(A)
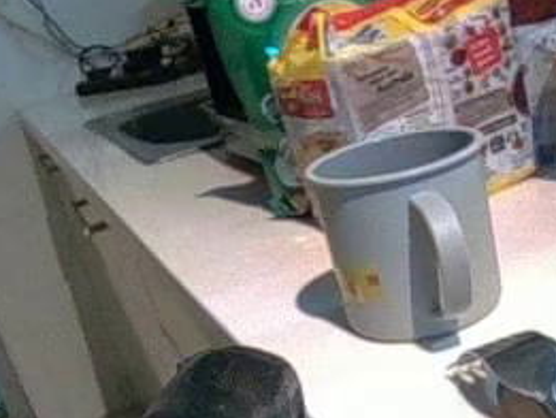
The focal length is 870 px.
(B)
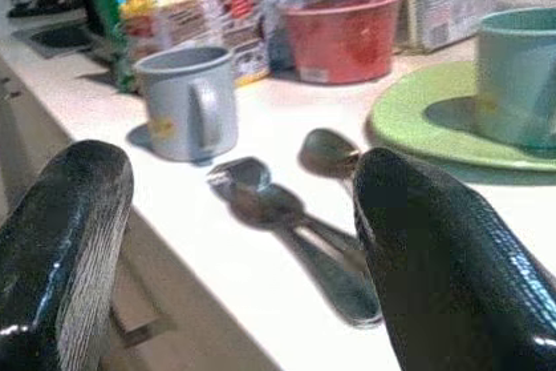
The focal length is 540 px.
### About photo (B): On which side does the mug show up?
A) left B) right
A

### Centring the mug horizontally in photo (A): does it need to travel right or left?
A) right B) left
B

